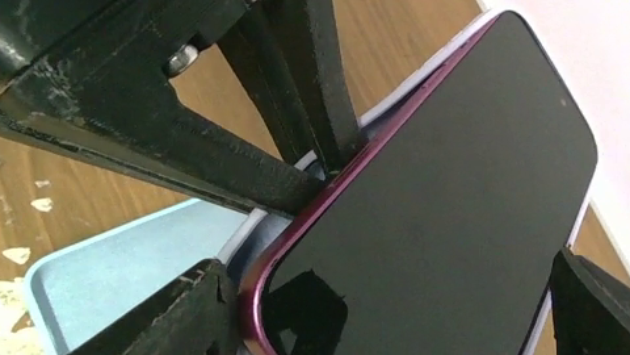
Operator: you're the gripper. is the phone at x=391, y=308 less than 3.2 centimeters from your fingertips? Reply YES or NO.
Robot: YES
